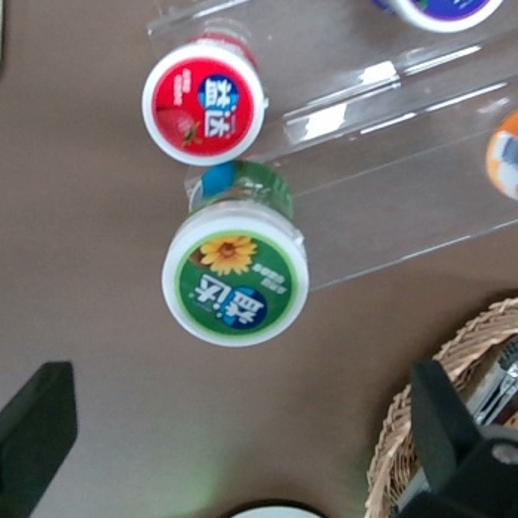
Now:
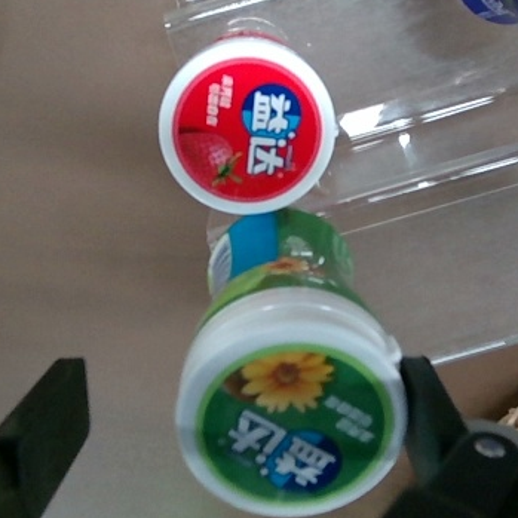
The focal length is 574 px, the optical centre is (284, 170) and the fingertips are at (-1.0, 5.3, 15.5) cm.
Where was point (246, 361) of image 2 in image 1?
[202, 242]
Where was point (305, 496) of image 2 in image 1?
[246, 331]
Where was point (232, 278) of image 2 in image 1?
[200, 203]
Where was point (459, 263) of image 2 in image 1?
[369, 196]
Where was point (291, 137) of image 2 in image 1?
[233, 109]
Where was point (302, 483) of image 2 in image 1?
[243, 322]
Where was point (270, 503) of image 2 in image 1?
[225, 336]
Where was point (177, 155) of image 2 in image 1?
[156, 126]
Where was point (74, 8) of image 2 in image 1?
[79, 19]
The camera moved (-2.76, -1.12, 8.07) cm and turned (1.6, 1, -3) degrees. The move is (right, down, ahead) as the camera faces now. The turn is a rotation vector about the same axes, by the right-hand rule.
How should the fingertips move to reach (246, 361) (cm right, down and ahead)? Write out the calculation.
Same point in image 1: (202, 242)
Lens distortion: small
With the camera's turn undone = (202, 242) rotated by (-1.6, -1, 3) degrees = (187, 254)
Shift in y = 254 - 361 = -107 px
Pixels from centre = 254 - 170 = 84 px
Depth = (focal length * move down - pixels from centre * move ahead) / shift = (574 * (-1.12) - 84 * 8.07) / (-107) = (-642.88 - 677.88) / (-107) = -1320.76 / (-107) = 12.3 cm
Right of the camera = (x - centre x) * depth / focal length = (246 - 284) * 12.3 / 574 = -0.8 cm
Down from the camera = (y - centre y) * depth / focal length = (361 - 170) * 12.3 / 574 = 4.1 cm
Offset = (right, down, depth) - fingertips = (-0.8, 4.1, 12.3) - (-1.0, 5.3, 15.5) = (0.2, -1.2, -3.2) cm
Is that point where the fingertips would close? maybe
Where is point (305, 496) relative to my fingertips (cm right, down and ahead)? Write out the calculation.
Same point in image 1: (246, 331)
Lens distortion: small
With the camera's turn undone = (246, 331) rotated by (-1.6, -1, 3) degrees = (227, 346)
Shift in y = 346 - 496 = -150 px
Pixels from centre = 346 - 170 = 176 px
Depth = (focal length * move down - pixels from centre * move ahead) / shift = (574 * (-1.12) - 176 * 8.07) / (-150) = (-642.88 - 1420.32) / (-150) = -2063.2 / (-150) = 13.8 cm
Right of the camera = (x - centre x) * depth / focal length = (305 - 284) * 13.8 / 574 = 0.5 cm
Down from the camera = (y - centre y) * depth / focal length = (496 - 170) * 13.8 / 574 = 7.8 cm
Offset = (right, down, depth) - fingertips = (0.5, 7.8, 13.8) - (-1.0, 5.3, 15.5) = (1.5, 2.5, -1.7) cm
Is that point where the fingertips would close? no
